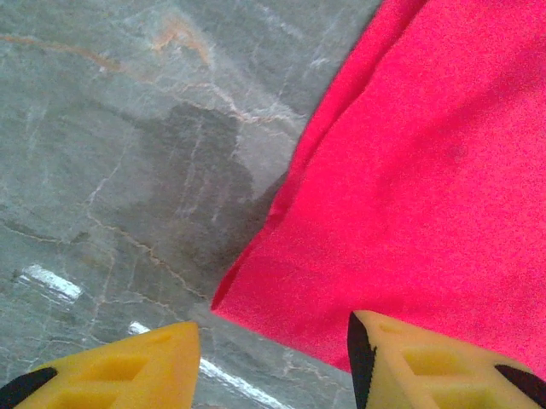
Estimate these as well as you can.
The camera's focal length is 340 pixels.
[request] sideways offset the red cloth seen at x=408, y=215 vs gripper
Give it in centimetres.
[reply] Looks like 5.3 cm right.
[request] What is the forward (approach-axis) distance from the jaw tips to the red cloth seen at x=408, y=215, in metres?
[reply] 0.048 m more.
